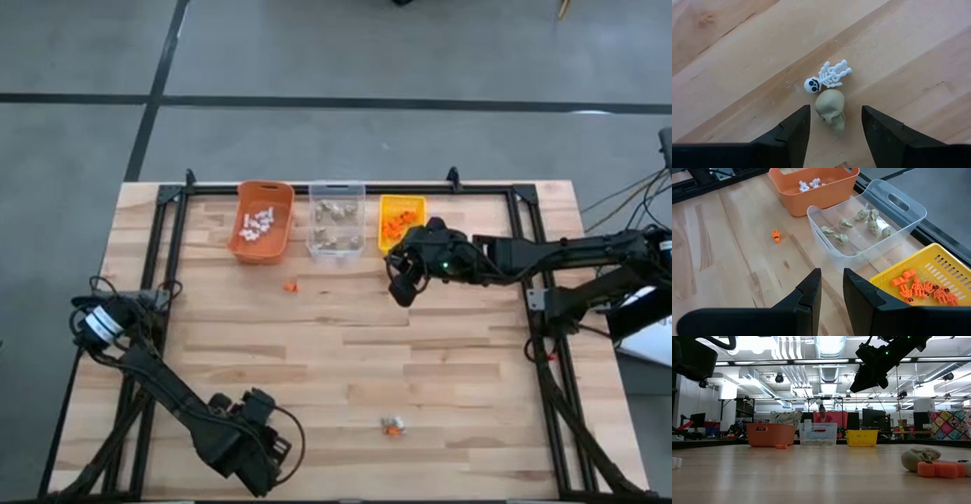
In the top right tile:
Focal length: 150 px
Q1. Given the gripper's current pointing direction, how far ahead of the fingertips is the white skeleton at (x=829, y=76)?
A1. Approx. 0.5 centimetres.

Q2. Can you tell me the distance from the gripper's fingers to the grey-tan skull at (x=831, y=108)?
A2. Distance is 1.1 centimetres.

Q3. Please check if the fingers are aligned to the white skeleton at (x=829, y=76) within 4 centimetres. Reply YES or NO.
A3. YES

